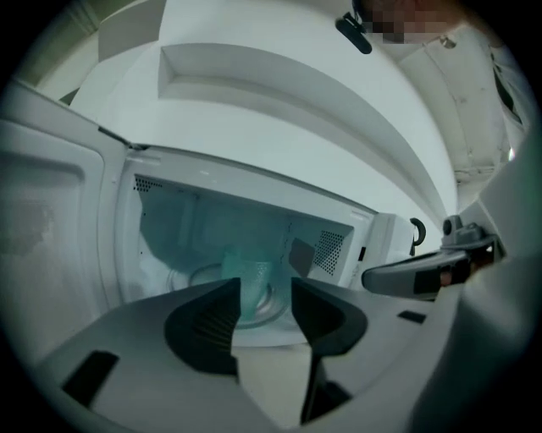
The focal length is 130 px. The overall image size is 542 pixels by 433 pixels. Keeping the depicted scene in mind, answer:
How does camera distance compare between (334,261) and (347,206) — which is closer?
(347,206)

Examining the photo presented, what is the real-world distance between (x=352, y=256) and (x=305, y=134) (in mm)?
448

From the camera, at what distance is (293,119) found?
0.406 metres

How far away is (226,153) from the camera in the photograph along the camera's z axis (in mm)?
367

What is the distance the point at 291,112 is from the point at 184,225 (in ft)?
1.732

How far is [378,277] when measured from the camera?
3.57 inches

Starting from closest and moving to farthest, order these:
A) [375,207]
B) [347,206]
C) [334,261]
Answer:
[347,206]
[334,261]
[375,207]

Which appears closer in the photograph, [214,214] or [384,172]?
[214,214]

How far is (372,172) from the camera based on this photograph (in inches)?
20.22

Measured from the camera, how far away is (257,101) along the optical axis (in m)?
0.370

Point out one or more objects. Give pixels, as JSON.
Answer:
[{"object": "glass turntable", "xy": [198, 278]}, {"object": "cup", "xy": [246, 278]}]

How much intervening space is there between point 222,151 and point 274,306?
428 mm

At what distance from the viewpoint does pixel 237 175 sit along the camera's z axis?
0.117 meters

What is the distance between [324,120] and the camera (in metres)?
0.436

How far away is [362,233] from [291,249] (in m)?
0.183

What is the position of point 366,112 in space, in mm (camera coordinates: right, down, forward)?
(384, -423, 355)

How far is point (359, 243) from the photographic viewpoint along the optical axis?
161 mm

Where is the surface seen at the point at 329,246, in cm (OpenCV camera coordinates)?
(9.4, 4.9, 19.3)
